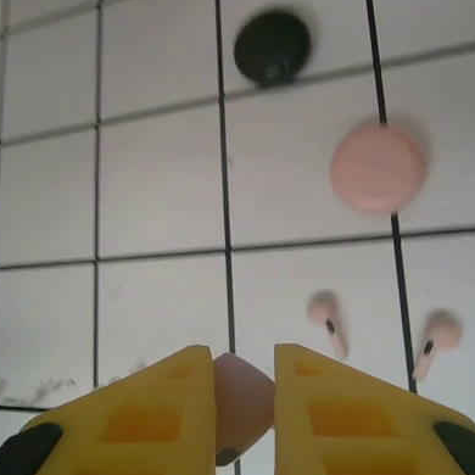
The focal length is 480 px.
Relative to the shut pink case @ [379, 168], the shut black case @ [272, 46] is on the left in the image.
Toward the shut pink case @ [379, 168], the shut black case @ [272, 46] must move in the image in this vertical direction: down.
